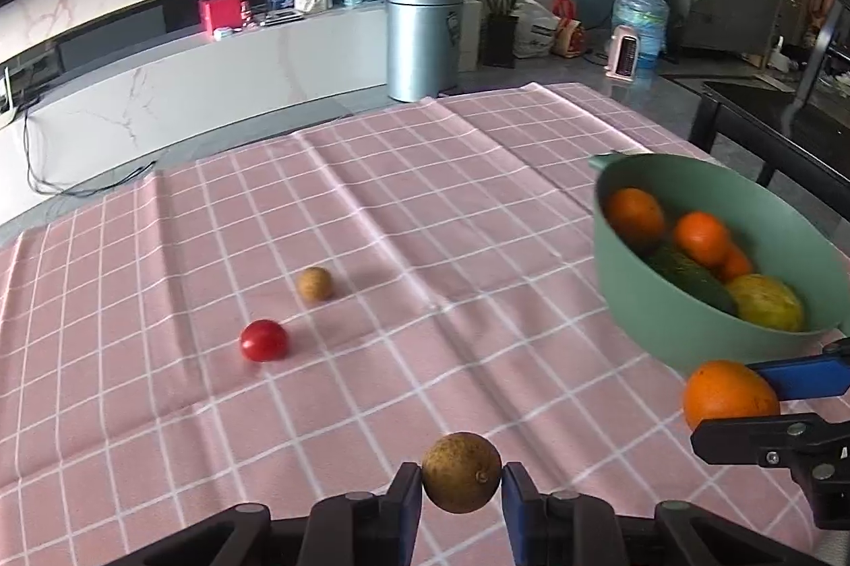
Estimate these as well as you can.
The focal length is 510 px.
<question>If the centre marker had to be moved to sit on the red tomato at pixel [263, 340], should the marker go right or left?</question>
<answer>left</answer>
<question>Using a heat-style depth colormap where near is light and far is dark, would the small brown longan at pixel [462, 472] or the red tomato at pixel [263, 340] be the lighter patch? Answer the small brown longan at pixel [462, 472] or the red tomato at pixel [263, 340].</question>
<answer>the small brown longan</answer>
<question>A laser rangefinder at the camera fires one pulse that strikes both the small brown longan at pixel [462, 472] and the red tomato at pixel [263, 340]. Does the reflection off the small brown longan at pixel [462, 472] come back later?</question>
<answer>no</answer>
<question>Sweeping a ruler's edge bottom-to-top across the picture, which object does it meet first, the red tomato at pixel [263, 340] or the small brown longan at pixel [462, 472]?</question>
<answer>the small brown longan</answer>
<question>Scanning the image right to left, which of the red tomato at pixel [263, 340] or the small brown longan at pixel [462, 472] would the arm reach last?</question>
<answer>the red tomato</answer>
